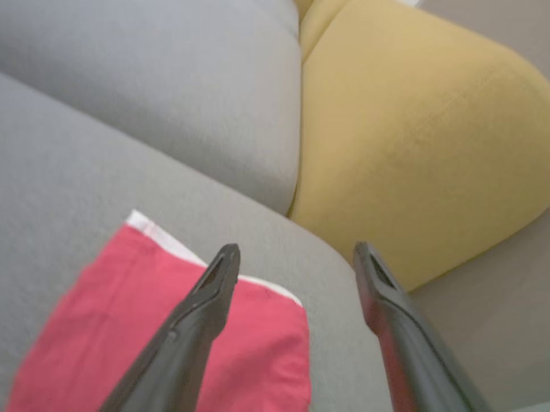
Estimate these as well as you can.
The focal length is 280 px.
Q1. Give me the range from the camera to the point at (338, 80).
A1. About 675 mm

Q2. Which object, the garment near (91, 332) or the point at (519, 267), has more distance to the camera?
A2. The point at (519, 267)

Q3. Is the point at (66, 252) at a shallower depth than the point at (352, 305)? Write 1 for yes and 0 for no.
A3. 1

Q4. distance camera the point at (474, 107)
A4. About 345 mm

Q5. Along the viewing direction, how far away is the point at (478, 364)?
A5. About 419 mm

